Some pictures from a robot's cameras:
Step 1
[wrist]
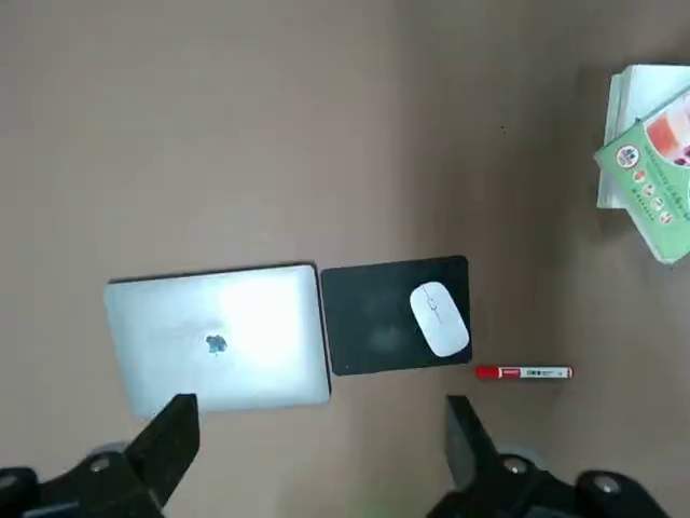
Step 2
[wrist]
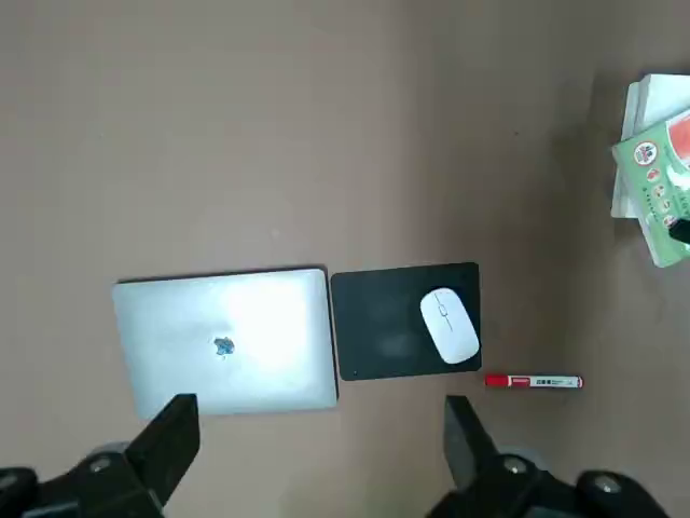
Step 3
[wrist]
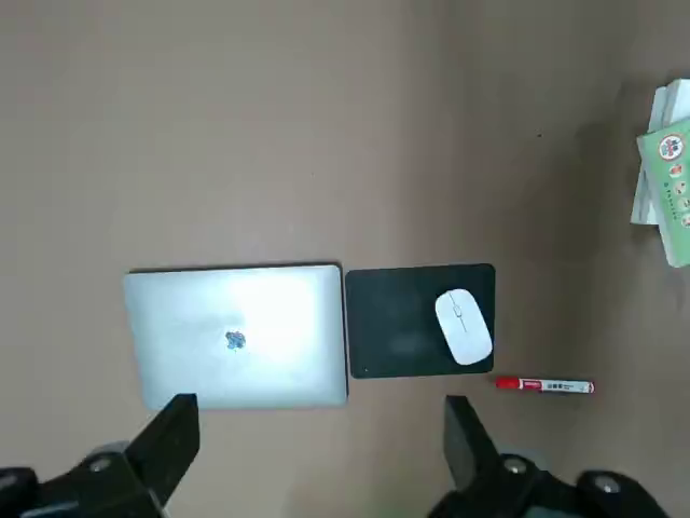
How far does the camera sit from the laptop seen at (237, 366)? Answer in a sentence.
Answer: Looking through the camera, the laptop seen at (237, 366) is about 23.9 inches away.
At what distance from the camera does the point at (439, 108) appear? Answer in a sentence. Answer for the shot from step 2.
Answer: Relative to the camera, the point at (439, 108) sits at a depth of 21.5 inches.
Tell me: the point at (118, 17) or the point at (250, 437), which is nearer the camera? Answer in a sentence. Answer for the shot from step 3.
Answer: Out of the point at (118, 17) and the point at (250, 437), closest to the camera is the point at (118, 17).
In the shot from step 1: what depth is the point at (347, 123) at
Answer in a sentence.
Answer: From where the picture was taken, the point at (347, 123) is about 21.9 inches away.
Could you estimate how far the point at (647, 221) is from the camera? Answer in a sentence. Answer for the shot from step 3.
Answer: The camera is separated from the point at (647, 221) by 21.0 inches.
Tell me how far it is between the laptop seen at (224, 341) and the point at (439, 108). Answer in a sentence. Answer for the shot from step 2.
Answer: The distance of the laptop seen at (224, 341) from the point at (439, 108) is about 17.2 inches.
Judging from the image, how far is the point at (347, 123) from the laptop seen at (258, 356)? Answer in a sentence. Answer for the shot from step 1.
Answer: distance from the point at (347, 123) to the laptop seen at (258, 356) is roughly 13.9 inches
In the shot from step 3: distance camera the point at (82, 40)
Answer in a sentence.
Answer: From where the picture was taken, the point at (82, 40) is about 20.9 inches away.
